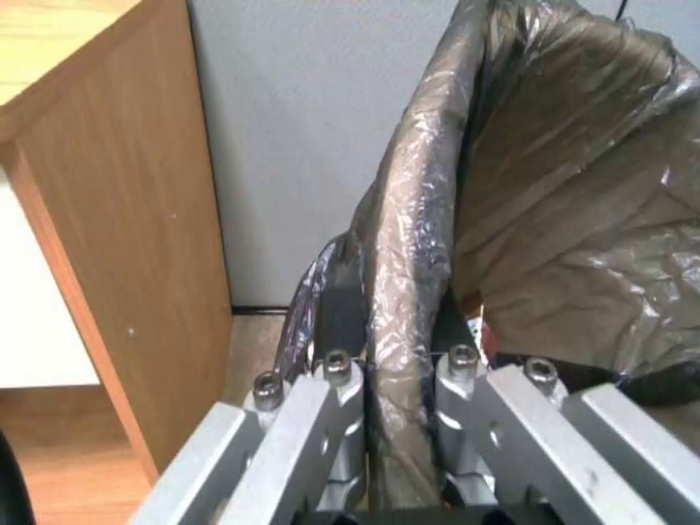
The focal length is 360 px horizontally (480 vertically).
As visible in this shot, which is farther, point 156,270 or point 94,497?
point 94,497

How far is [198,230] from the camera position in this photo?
0.487m

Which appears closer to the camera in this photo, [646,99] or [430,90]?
[430,90]

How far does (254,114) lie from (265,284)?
24.9 centimetres

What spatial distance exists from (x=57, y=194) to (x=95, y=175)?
0.042 m

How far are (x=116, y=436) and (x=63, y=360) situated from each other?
262 millimetres

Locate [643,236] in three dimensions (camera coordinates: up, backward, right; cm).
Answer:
(1.2, -20.5, 17.2)

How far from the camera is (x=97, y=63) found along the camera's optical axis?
27.2cm

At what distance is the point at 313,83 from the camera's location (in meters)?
0.498

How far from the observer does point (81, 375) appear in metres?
0.277

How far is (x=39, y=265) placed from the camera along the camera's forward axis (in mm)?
224

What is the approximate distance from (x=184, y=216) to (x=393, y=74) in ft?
1.028

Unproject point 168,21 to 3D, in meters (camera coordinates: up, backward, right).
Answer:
(0.203, -0.393, -0.200)

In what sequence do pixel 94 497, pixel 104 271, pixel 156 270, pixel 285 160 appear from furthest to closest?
pixel 285 160 > pixel 94 497 > pixel 156 270 > pixel 104 271

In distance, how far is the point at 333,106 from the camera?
0.516 m

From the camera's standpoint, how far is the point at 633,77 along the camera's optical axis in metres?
0.173

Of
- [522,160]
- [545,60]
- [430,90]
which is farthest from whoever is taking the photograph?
[522,160]

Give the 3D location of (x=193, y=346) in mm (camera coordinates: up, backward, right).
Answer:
(-81, -468, -204)

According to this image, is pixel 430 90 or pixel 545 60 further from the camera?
pixel 545 60

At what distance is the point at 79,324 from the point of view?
25.7cm

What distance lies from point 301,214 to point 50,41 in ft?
1.253

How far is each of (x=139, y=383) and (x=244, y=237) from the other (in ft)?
1.033

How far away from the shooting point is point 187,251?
0.451 meters
